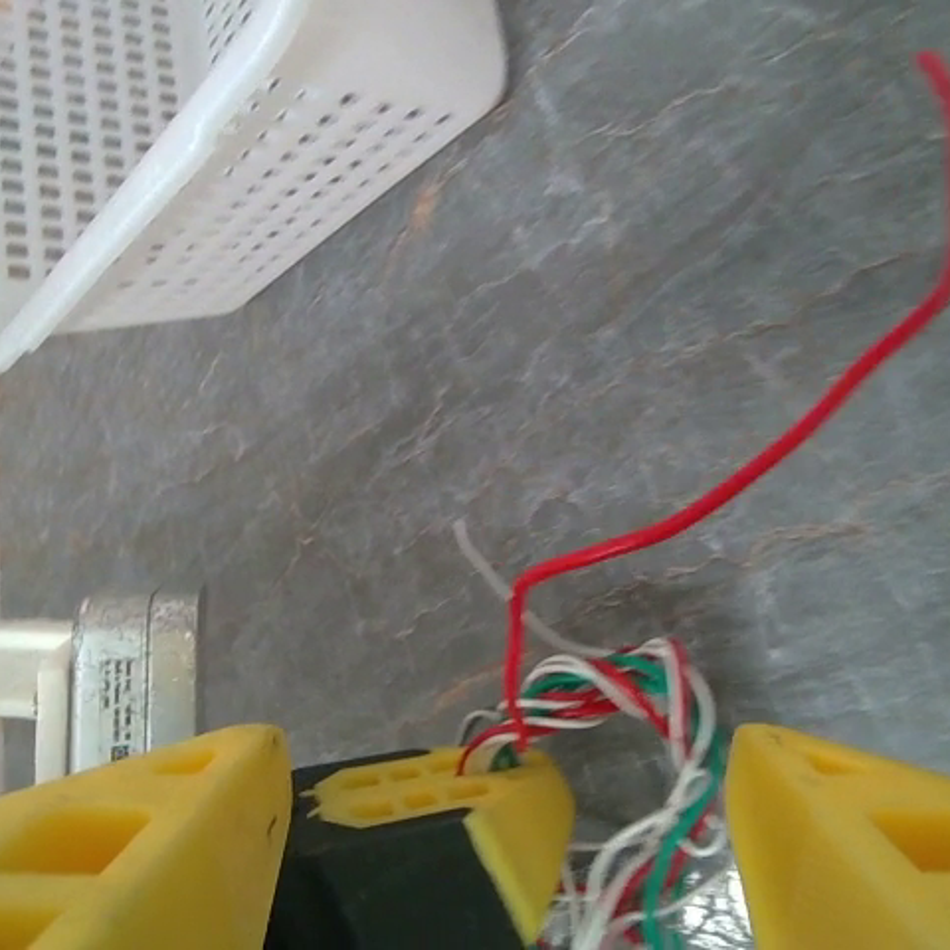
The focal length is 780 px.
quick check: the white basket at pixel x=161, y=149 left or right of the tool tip left
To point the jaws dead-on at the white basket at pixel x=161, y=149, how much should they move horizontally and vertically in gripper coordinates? The gripper should go 8.9 cm left and 6.0 cm up.
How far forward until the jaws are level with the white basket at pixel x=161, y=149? 14.5 cm in the pointing direction.
